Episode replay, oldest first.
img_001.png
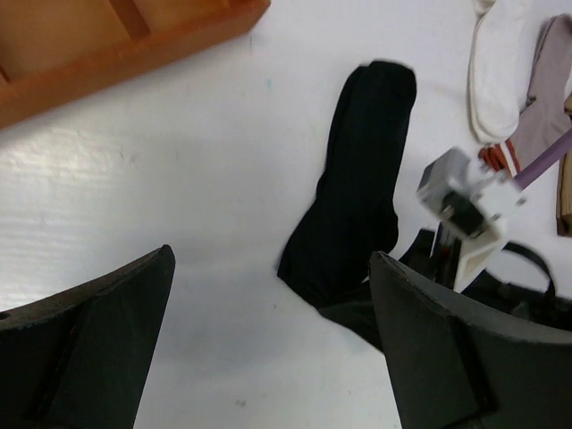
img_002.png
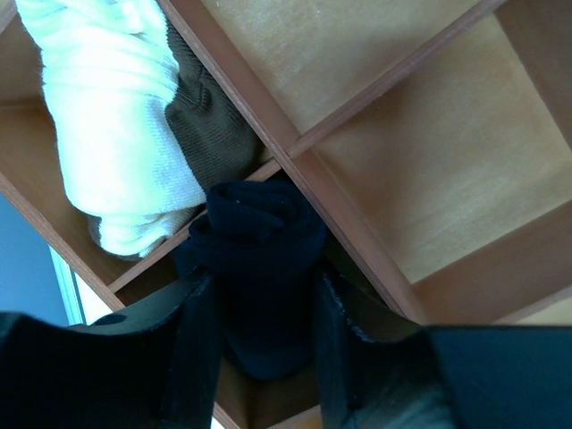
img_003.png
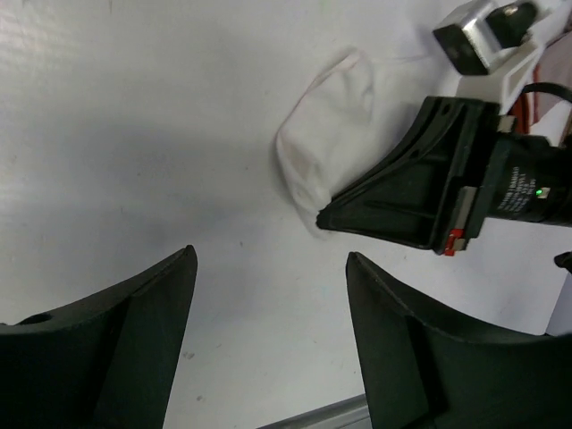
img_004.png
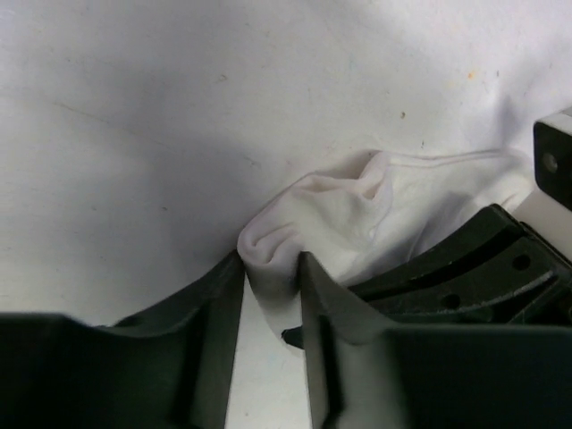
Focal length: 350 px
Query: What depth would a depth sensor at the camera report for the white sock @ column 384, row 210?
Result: 16.3 cm.
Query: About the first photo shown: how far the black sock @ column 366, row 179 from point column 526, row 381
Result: 29.1 cm.
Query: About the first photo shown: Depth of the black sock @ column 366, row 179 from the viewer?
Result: 33.5 cm.
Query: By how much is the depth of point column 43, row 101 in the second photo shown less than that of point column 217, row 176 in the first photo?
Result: 12.7 cm.
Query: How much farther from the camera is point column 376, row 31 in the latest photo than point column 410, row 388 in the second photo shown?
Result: 9.3 cm.
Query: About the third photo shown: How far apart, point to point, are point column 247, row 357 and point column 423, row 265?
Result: 20.8 cm.
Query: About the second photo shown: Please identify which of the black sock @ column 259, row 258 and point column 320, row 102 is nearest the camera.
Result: The black sock @ column 259, row 258.
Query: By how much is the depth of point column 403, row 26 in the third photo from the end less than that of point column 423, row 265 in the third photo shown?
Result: 23.8 cm.
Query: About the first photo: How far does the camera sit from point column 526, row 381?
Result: 5.4 cm.
